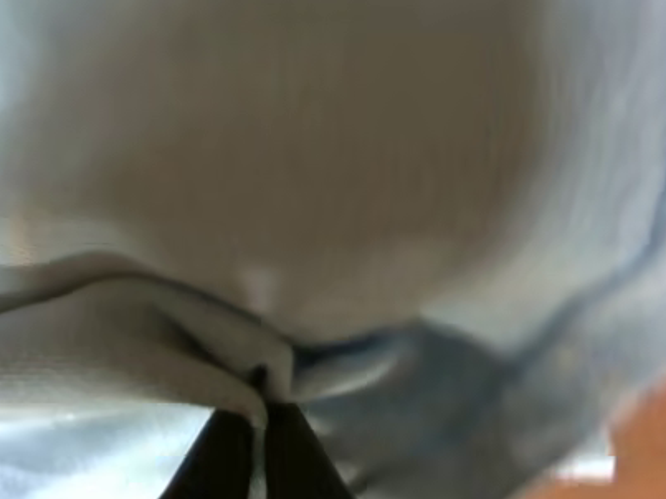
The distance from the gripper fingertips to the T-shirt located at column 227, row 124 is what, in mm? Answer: roughly 52 mm
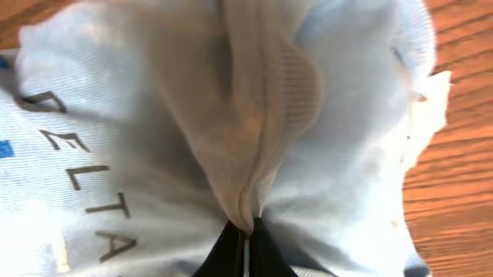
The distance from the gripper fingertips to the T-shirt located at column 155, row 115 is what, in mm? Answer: roughly 52 mm
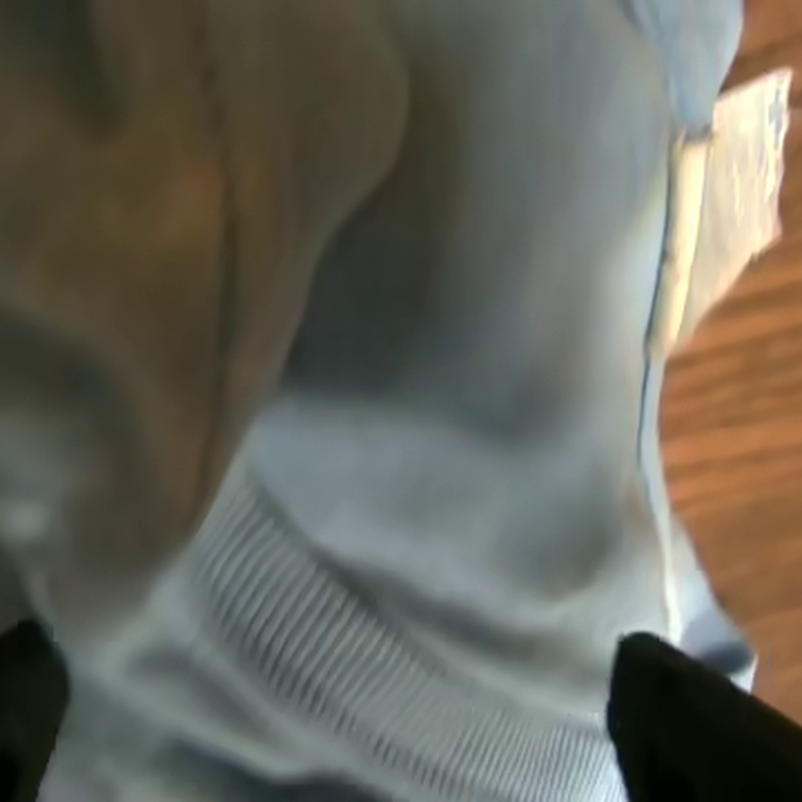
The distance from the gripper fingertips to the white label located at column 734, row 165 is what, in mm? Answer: roughly 99 mm
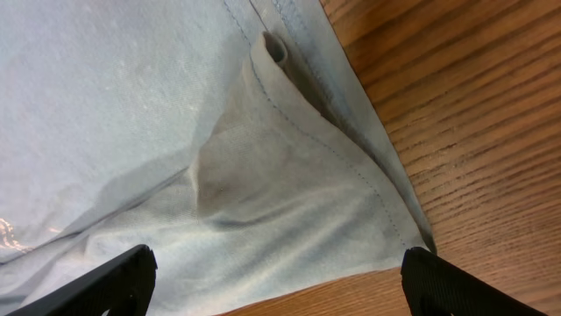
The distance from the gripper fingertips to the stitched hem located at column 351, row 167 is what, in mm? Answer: roughly 59 mm
